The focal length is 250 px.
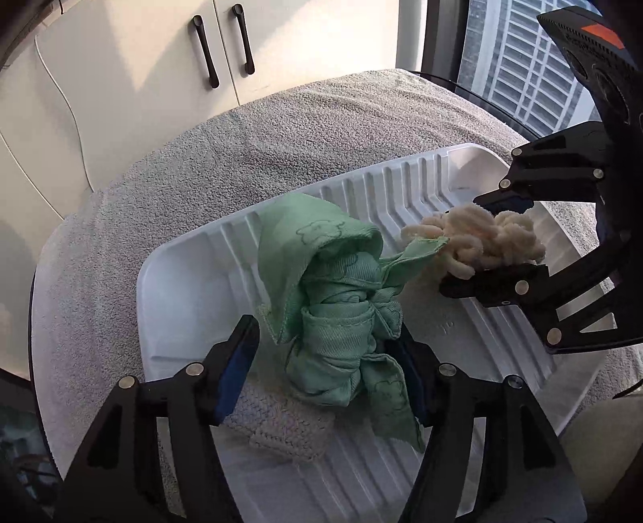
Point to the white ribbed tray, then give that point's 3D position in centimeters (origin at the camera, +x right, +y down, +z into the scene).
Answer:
(422, 189), at (7.5, -4.9, 16.6)

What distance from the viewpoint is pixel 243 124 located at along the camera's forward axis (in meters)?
0.24

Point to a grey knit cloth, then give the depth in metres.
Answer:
(277,423), 0.084 metres

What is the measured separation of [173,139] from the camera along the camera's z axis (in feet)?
0.82

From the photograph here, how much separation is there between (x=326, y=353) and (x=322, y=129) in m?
0.21

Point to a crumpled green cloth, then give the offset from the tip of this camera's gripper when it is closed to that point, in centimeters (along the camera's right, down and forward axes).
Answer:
(337,310), offset (0.7, -1.7, -4.8)

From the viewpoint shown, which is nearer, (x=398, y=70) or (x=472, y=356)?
(x=472, y=356)

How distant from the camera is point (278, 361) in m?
0.11

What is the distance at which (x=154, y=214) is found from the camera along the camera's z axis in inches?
7.21

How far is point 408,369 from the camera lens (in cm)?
8.0

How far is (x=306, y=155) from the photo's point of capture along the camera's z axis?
0.664 ft

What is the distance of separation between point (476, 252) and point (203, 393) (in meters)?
0.12

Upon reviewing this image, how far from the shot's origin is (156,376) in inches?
3.48

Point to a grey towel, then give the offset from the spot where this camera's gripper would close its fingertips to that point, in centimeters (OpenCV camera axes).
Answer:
(181,169), offset (-14.0, -12.3, 8.2)

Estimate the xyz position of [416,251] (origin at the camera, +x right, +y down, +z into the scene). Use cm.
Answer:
(4.0, -0.2, 9.8)

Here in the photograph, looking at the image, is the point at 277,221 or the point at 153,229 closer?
the point at 277,221

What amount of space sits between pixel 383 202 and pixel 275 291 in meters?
0.10

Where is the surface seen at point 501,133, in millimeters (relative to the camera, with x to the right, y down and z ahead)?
(239, -161, 229)

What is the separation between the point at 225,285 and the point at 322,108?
22.9cm

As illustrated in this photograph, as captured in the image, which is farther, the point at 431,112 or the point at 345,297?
the point at 431,112

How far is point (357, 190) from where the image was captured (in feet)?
0.48
